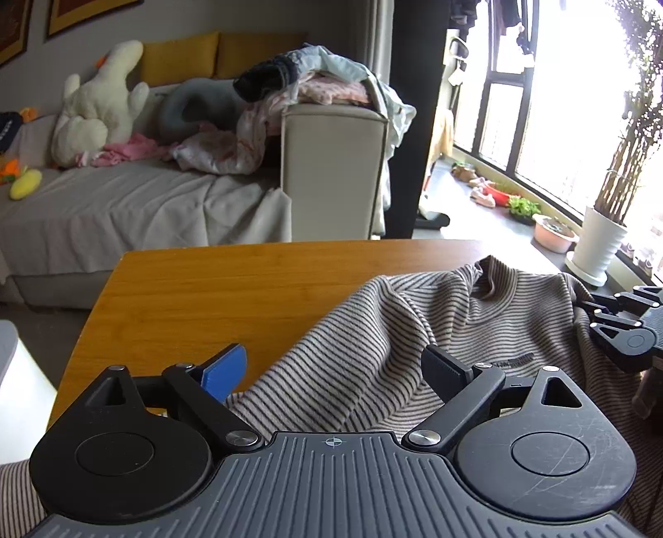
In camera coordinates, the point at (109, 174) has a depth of 78.7cm.
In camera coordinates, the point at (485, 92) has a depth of 267.1cm.
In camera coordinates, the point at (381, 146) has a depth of 67.9cm.
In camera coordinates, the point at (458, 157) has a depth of 329.3cm.
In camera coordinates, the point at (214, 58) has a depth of 107.4cm.
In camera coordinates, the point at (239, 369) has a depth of 13.3cm.
